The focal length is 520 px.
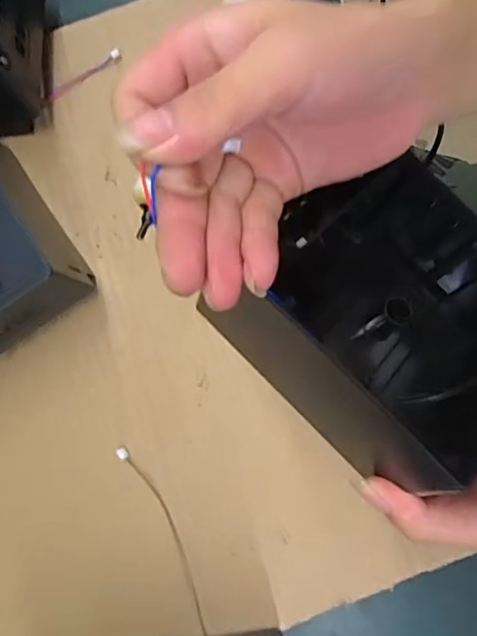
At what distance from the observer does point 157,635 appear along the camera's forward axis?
0.341 metres

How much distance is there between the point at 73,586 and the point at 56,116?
0.321m

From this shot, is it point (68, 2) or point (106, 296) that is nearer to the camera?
point (106, 296)

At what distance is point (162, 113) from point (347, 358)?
17.8 cm

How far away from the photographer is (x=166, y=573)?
349mm

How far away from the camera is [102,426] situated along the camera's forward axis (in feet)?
1.195

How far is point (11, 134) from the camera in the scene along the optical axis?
399 millimetres

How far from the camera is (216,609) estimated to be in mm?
344

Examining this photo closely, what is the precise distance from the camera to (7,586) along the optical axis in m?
0.353

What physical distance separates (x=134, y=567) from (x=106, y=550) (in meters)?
0.020

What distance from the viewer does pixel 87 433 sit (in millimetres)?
365

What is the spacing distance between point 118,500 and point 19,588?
0.074 meters

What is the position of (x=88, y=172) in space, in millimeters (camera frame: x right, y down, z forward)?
(-108, -110, 389)

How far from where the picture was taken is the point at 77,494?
361 mm

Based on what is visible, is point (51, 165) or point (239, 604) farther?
point (51, 165)

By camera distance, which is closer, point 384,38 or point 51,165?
point 384,38

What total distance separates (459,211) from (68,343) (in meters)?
0.266

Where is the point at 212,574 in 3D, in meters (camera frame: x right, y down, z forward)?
(-0.013, 0.156, 0.347)

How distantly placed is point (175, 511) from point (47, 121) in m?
0.296

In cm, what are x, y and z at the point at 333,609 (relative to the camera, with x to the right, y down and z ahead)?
(6.1, 17.6, 33.8)

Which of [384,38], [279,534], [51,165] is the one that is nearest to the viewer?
[384,38]

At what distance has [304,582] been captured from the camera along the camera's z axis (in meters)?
0.337

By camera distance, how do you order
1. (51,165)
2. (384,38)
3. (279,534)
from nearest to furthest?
(384,38), (279,534), (51,165)
